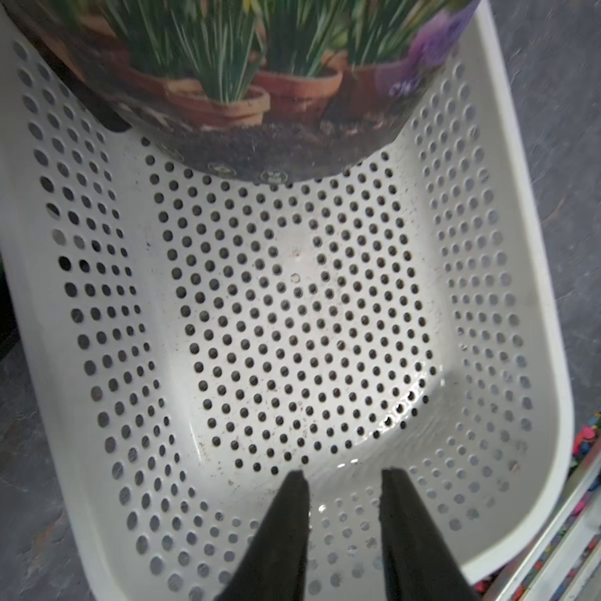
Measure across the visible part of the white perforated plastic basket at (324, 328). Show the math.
Real size ≈ 24.1 cm
Edges: (20, 327), (539, 227)
Apparent size = √((539 − 20)² + (327 − 227)²) = 529 px
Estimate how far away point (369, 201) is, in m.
0.248
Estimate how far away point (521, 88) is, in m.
0.279
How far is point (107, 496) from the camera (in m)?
0.146
